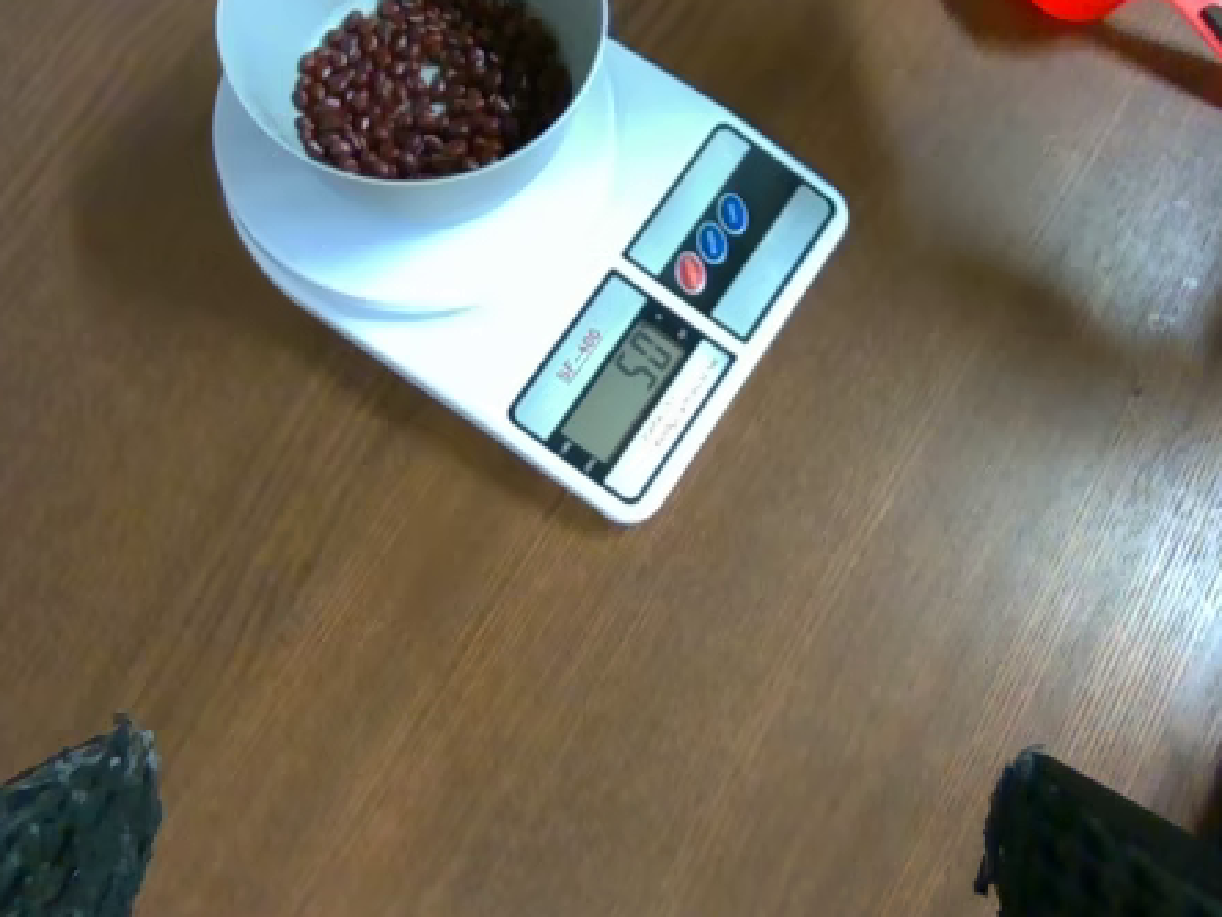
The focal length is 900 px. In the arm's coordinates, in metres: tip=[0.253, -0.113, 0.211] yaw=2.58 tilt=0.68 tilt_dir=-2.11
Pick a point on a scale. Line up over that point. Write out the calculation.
Scale: at (766, 216)
Going straight down, the gripper lands at: (592, 720)
Error right in the image ~ 0.064 m
Error up in the image ~ 0.184 m
Image right, in the arm's axes = (cos(yaw), sin(yaw)) = (cos(2.58), sin(2.58)) = (-0.846, 0.533)
Image up, in the arm's axes = (-sin(yaw), cos(yaw)) = (-0.533, -0.846)
Move = error right * image right + error up * image up = 0.064 * (-0.846, 0.533) + 0.184 * (-0.533, -0.846) = (-0.152, -0.122) m
New position = tip + move = (0.253, -0.113) + (-0.152, -0.122) = (0.101, -0.235) m
Length of the move = sqrt((-0.152)**2 + (-0.122)**2) = 0.195 m
Lined up already (within 0.02 m)? 0.195 >= 0.02, so no
